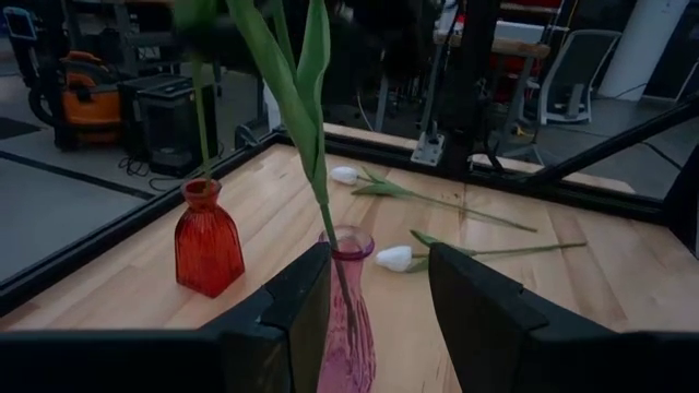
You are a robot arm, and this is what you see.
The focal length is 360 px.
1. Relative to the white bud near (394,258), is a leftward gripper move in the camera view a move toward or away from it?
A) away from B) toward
A) away from
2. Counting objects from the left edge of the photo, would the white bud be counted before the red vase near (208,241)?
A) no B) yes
A) no
